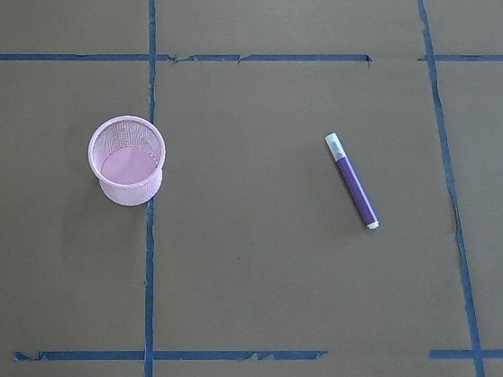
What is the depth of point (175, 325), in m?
0.766
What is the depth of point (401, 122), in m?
0.865
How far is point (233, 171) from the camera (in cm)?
83.9
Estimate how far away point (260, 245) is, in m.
0.804
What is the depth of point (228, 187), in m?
0.830
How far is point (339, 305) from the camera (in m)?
0.782
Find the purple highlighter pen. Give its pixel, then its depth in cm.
(351, 180), 82.6 cm
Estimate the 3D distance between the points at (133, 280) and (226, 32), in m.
0.373
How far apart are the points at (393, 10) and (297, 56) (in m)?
0.167
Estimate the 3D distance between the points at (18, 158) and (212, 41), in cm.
31.7
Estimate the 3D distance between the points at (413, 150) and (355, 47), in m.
0.166
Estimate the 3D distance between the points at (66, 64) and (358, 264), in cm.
47.7
